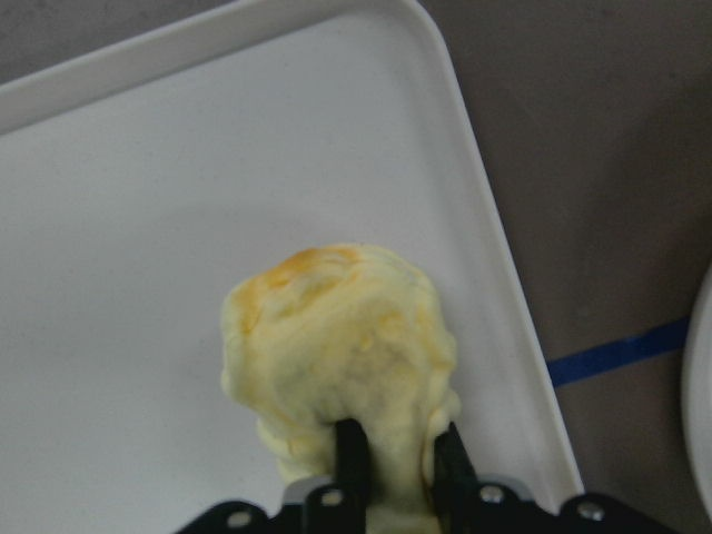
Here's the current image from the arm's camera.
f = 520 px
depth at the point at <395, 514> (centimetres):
14.0
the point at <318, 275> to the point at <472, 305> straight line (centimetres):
5.6
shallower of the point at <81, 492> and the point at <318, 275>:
point at <318, 275>
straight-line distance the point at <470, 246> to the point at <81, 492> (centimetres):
15.9
